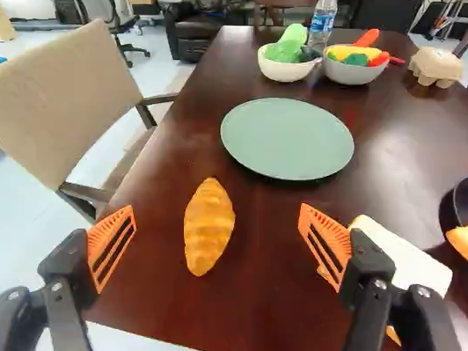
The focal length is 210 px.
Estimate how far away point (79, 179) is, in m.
1.350
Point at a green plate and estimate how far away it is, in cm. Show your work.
Position in the image: (287, 139)
Endpoints: (220, 136), (354, 143)
Size in pixels = √((354 − 220)² + (143 − 136)²) = 134 px
Actual size ≈ 25.2 cm
Depth = focal length × actual size ÷ size in pixels = 210 × 25.2 ÷ 134 = 39.5 cm
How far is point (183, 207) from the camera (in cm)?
32.1
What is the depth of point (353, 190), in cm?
33.5
